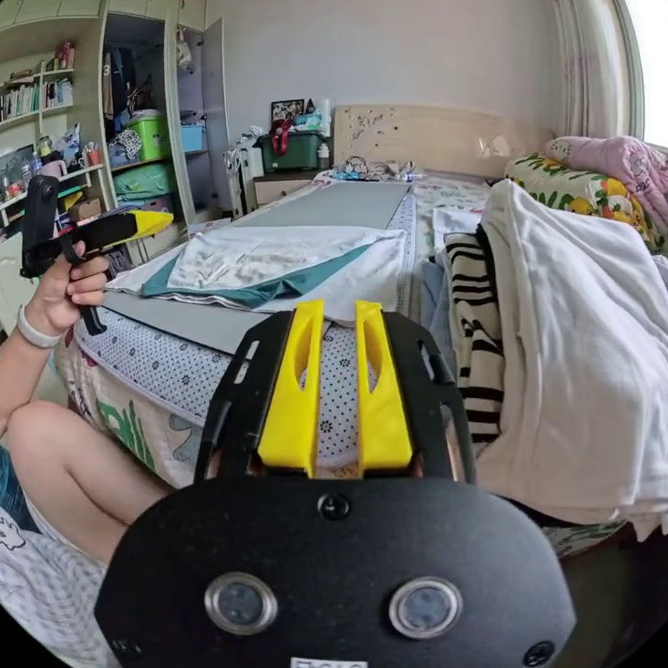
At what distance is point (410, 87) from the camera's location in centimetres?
138.9

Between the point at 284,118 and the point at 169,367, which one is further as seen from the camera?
the point at 284,118

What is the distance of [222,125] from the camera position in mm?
1801

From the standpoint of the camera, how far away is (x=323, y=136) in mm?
1693

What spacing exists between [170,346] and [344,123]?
88.98 inches

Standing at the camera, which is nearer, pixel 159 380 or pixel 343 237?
pixel 159 380

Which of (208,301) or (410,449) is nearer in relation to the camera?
(410,449)

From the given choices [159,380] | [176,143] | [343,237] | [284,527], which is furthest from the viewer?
[176,143]

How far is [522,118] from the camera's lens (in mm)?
1237

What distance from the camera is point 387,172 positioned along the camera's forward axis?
58.10 inches

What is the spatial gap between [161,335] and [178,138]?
92.64 inches

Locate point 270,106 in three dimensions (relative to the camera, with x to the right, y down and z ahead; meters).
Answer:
(-0.588, -1.996, 1.684)

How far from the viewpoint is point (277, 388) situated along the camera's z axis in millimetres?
79

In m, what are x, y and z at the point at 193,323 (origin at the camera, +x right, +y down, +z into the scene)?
(-0.147, -0.009, 0.248)

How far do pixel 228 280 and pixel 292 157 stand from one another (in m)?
1.911

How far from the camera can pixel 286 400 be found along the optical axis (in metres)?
0.076

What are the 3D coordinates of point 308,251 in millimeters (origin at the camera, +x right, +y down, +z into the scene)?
(-42, -132, 402)

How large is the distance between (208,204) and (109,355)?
2682 millimetres

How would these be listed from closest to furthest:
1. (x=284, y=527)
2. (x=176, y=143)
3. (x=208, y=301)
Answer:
(x=284, y=527) → (x=208, y=301) → (x=176, y=143)

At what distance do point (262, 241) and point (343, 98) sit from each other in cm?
206.4

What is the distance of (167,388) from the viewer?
19.3 centimetres

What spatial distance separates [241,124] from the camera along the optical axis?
1.808 metres

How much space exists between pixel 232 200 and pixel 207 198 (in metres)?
0.657
